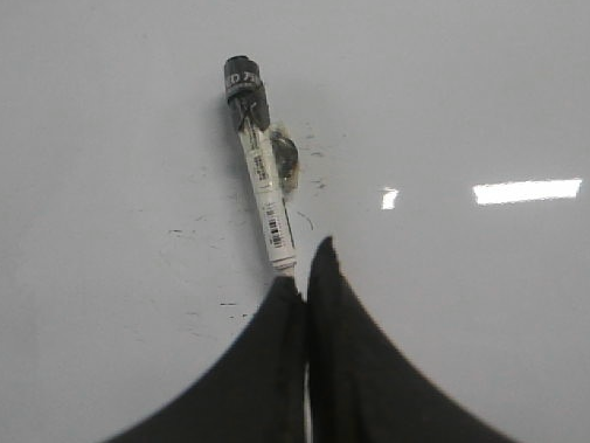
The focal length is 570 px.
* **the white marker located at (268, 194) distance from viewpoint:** 0.307 m
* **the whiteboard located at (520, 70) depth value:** 0.320 m
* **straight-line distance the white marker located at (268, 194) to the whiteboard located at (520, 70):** 0.161 m
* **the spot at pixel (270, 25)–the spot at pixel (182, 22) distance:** 0.052 m
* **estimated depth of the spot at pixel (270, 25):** 0.334 m
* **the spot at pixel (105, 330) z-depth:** 0.331 m
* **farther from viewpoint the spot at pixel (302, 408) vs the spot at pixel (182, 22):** the spot at pixel (182, 22)
